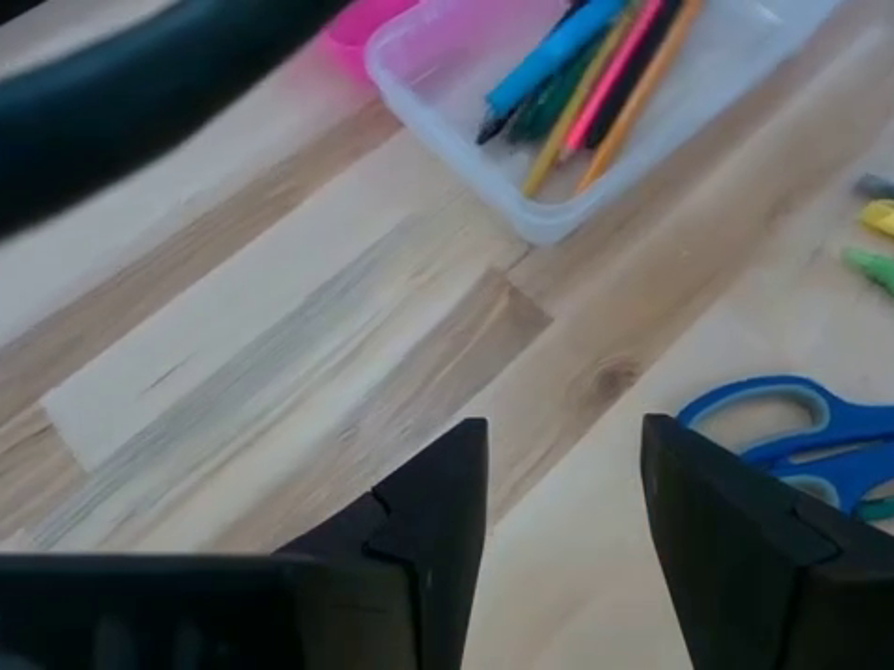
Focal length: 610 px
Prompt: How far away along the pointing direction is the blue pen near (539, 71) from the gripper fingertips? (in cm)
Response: Approximately 22.7 cm

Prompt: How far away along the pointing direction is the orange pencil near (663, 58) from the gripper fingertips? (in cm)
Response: Approximately 25.2 cm

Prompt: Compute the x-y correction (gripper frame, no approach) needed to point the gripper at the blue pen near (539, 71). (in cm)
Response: Right 0.2 cm, up 7.9 cm

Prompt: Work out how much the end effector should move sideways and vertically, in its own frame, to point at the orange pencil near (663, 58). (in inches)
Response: Right 2.7 in, up 3.4 in

